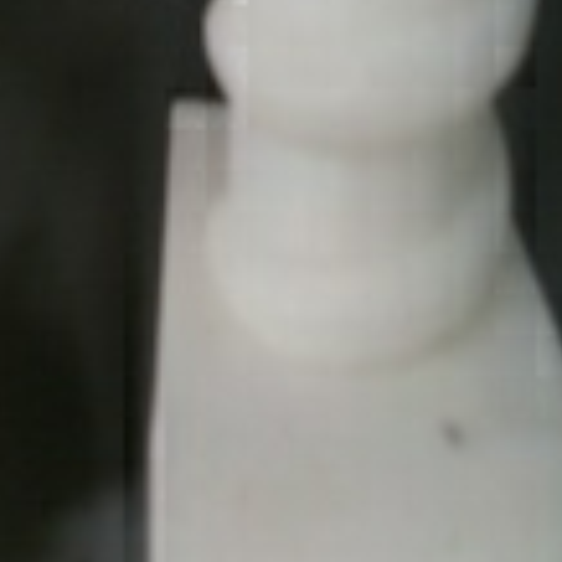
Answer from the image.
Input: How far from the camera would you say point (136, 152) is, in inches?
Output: 3
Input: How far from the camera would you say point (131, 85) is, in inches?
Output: 3
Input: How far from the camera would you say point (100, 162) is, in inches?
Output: 3
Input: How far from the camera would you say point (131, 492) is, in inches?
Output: 4
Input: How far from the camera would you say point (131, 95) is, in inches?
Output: 3
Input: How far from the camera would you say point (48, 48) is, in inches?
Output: 3
